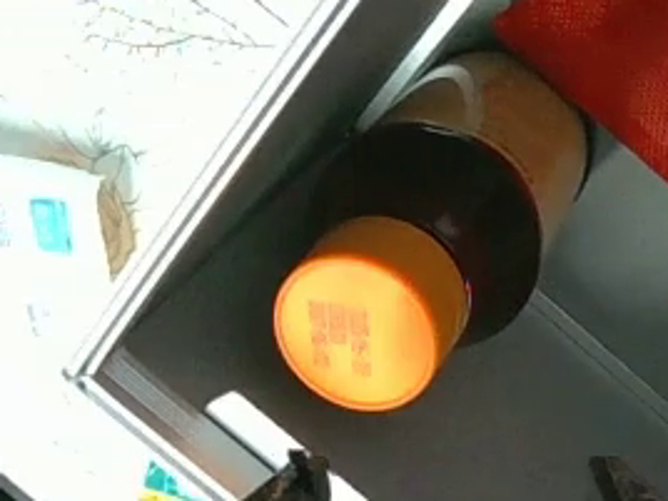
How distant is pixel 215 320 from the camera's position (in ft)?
0.615

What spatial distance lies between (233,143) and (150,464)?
226 millimetres

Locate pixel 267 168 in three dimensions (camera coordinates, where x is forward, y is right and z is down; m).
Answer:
(0.171, -0.010, -0.012)

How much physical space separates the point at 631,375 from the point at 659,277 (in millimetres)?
29

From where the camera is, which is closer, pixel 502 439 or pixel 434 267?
pixel 434 267

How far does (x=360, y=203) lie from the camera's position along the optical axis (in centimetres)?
18.6

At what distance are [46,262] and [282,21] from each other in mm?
95

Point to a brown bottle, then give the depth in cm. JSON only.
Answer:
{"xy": [452, 198], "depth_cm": 18.8}

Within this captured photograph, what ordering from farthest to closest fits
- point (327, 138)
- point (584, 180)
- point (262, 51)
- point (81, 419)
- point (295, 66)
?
point (81, 419) → point (262, 51) → point (584, 180) → point (327, 138) → point (295, 66)

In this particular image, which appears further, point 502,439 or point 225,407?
point 502,439

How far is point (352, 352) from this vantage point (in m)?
0.176

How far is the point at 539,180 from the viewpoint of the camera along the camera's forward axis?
0.206 m

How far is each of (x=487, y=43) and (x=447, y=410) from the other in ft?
0.257

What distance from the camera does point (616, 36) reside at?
0.709 ft

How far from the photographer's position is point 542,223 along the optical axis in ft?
0.653

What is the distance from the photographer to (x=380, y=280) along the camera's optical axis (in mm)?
170

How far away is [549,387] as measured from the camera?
25.2 cm

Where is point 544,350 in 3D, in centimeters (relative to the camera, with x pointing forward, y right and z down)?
(26.2, 5.2, 2.5)
